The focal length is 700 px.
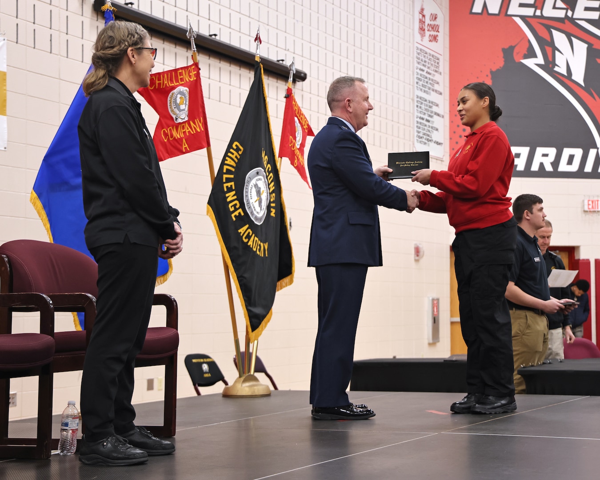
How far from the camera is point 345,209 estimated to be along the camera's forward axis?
324 centimetres

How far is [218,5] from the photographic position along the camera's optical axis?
620cm

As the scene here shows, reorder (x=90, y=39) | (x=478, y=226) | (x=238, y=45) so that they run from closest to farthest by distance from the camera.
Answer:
(x=478, y=226) < (x=90, y=39) < (x=238, y=45)

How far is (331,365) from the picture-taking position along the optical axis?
3.15 m

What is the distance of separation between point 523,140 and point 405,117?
6.38 ft

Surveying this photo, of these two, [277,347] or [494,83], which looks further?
[494,83]

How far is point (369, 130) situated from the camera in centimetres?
824

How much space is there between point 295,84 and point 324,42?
0.80 metres

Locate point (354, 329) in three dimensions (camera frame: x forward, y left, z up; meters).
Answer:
(3.20, -0.25, -0.41)

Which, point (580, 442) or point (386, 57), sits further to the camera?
point (386, 57)

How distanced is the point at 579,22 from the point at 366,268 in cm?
824

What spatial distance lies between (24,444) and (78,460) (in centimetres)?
32

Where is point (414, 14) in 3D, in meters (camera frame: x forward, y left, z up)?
(9.27, -1.51, 2.97)

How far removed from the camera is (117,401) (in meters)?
2.40

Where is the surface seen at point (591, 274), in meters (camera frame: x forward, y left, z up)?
(9.75, -4.05, -0.48)

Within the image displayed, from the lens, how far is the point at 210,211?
173 inches

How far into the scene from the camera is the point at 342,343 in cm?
317

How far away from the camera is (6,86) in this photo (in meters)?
4.50

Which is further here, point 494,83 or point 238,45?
point 494,83

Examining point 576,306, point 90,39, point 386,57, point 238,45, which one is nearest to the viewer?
point 576,306

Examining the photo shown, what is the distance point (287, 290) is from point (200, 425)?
372cm

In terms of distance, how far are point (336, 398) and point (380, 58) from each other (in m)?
6.17

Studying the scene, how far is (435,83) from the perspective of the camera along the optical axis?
9.59 meters
